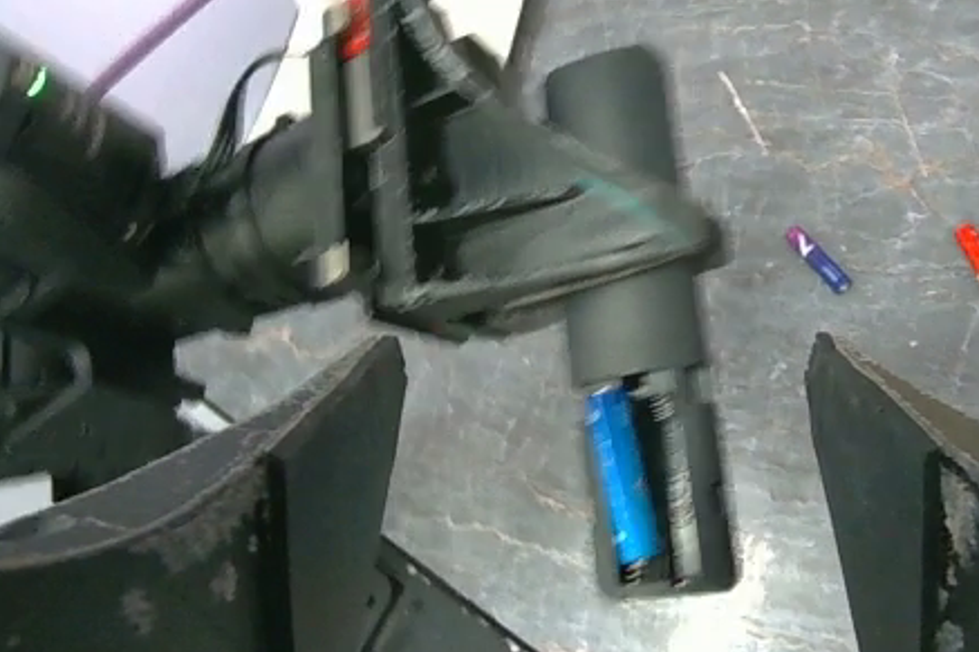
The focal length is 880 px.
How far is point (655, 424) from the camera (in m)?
0.228
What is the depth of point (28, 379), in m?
0.281
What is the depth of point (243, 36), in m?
0.718
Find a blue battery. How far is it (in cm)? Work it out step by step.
Position in the image: (608, 406)
Edges: (603, 390), (642, 563)
Size in the image = √((642 − 603)² + (563 − 390)²) = 177 px
Physical size ≈ 4.4 cm
Depth = focal length × physical size / size in the image = 880 × 4.4 / 177 = 21.9 cm
